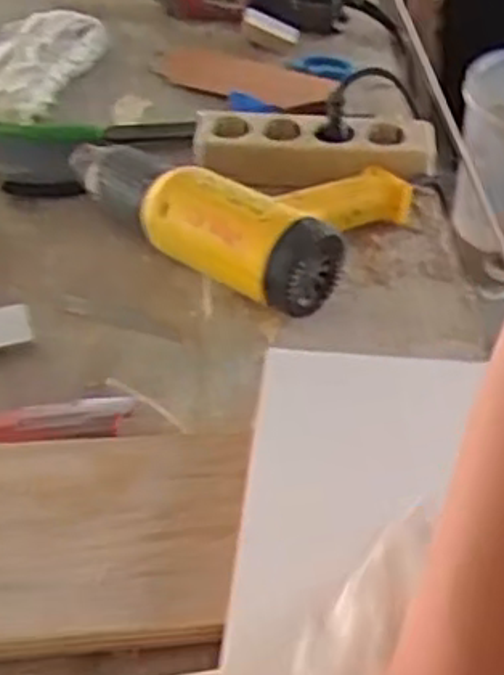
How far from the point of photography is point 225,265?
26.89 inches

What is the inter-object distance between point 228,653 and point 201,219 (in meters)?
0.328

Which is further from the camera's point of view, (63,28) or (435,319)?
(63,28)

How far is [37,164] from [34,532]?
0.385 meters

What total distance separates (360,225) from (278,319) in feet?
0.406

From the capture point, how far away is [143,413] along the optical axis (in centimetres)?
59.6

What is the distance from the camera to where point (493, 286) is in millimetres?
2004

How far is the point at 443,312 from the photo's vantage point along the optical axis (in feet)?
2.275

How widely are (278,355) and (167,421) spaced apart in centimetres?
8.1

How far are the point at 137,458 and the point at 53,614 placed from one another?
10.7 centimetres

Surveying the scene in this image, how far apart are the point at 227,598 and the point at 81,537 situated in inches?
3.54

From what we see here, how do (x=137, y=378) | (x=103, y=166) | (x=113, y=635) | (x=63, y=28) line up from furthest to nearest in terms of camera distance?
1. (x=63, y=28)
2. (x=103, y=166)
3. (x=137, y=378)
4. (x=113, y=635)

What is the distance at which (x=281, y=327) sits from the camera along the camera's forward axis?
2.211 ft

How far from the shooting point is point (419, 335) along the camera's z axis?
26.51 inches

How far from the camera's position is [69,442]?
0.574 metres

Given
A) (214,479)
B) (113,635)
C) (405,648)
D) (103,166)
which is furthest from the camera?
(103,166)

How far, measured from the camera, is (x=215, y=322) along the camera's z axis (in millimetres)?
691

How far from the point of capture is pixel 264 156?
0.793 m

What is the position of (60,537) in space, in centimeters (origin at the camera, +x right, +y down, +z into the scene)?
(-10.3, 10.9, 52.4)

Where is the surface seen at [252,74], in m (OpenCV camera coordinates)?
(0.002, -0.264, 0.953)

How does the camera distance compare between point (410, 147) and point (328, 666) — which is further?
point (410, 147)

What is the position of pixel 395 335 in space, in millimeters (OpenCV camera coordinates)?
(104, -2, 672)

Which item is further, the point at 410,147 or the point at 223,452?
the point at 410,147
